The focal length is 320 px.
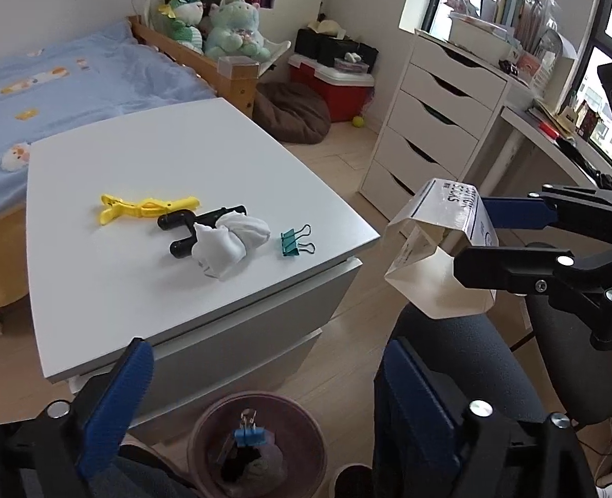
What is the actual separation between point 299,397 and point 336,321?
9.32 inches

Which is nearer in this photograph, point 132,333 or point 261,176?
point 132,333

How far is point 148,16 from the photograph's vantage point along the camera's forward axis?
928mm

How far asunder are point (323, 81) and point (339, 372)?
4.549 feet

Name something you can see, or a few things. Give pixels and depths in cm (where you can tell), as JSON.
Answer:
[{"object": "white table", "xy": [173, 152], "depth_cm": 36.5}, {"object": "brown trash bin", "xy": [307, 431], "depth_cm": 45.3}, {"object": "blue binder clip", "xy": [248, 435]}, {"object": "red cooler", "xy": [332, 85], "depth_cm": 146.6}, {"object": "yellow clip", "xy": [144, 208], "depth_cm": 27.6}, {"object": "dark chair", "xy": [579, 374]}]

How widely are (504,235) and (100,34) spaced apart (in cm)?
208.5

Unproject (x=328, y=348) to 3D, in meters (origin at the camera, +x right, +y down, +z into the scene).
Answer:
(0.060, 0.249, 0.773)

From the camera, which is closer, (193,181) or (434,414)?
(434,414)

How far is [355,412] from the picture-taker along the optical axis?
0.670 meters

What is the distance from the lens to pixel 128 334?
0.202 metres

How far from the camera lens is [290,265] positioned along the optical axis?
0.936ft

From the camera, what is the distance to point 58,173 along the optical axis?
296 millimetres

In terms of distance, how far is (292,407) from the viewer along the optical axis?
0.455 meters

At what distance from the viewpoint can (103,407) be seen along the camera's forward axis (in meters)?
0.064

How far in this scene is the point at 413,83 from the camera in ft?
2.906

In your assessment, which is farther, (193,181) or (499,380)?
(193,181)

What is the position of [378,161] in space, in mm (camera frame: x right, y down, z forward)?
(275, -323, 1132)

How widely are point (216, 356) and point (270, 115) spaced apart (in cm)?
127.3
